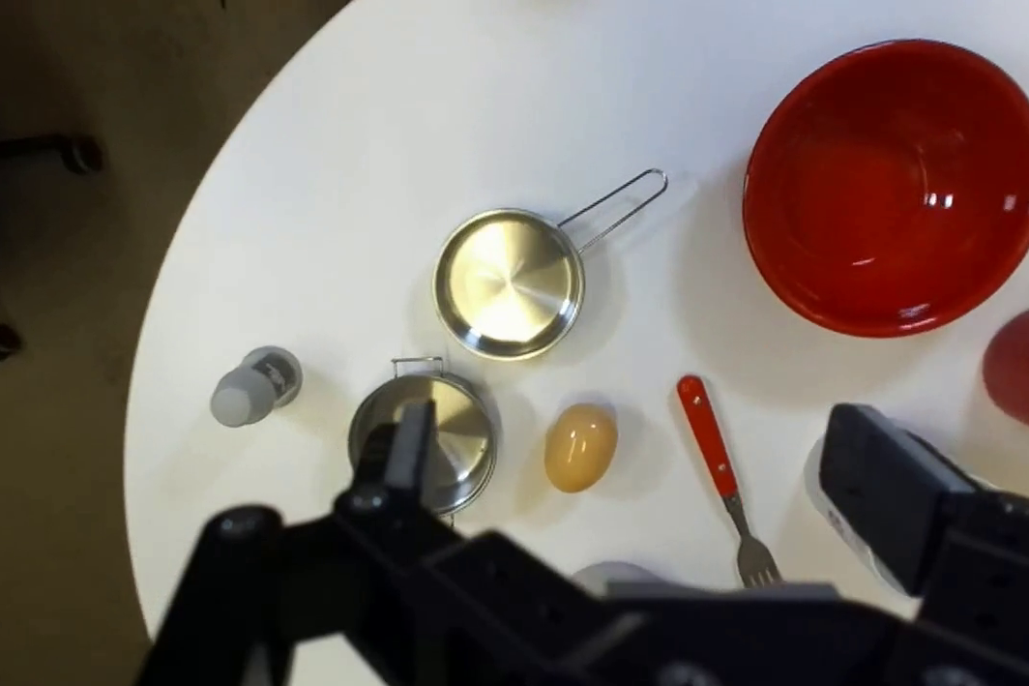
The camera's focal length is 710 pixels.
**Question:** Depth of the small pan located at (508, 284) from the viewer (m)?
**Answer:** About 0.491 meters.

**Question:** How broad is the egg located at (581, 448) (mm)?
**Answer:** Approximately 49 millimeters.

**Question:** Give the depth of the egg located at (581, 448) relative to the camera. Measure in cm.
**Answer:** It's 48.7 centimeters away.

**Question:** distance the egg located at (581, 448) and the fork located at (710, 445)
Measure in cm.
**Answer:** I'd say 9.0 centimeters.

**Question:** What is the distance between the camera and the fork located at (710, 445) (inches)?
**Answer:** The camera is 19.4 inches from the fork located at (710, 445).

